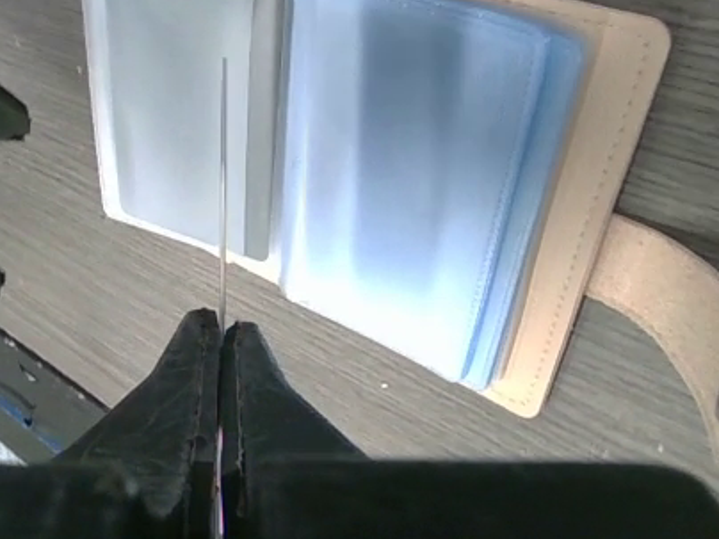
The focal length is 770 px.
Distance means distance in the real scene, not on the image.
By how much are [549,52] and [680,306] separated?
0.190 ft

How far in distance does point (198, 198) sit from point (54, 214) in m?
0.11

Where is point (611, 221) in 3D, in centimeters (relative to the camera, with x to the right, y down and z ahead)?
(5.2, -1.0, 17.2)

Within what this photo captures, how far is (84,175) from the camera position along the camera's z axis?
27.7 centimetres

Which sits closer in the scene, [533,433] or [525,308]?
[525,308]

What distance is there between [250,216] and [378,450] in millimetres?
90

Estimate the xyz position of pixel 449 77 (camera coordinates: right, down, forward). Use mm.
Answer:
(18, -40, 165)

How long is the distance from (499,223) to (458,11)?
0.05 meters

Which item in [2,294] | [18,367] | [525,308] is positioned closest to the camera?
[525,308]

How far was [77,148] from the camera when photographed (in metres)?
0.27

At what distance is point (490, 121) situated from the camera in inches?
6.47

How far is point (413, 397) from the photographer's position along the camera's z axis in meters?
0.23

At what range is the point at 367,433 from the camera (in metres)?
0.25

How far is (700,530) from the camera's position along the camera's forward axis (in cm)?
3.5

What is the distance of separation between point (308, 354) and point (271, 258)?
0.124ft

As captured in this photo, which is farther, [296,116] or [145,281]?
[145,281]

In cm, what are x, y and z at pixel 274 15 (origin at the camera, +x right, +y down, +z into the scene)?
(-2.1, -6.3, 18.8)

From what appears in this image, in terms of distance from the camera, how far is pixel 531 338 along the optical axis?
19.3 cm

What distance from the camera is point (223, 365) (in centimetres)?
10.9

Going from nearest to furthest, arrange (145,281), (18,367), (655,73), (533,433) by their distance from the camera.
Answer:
1. (655,73)
2. (533,433)
3. (145,281)
4. (18,367)

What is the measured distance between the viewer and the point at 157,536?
4.5 centimetres

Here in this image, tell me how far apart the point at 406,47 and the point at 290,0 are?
0.04 metres
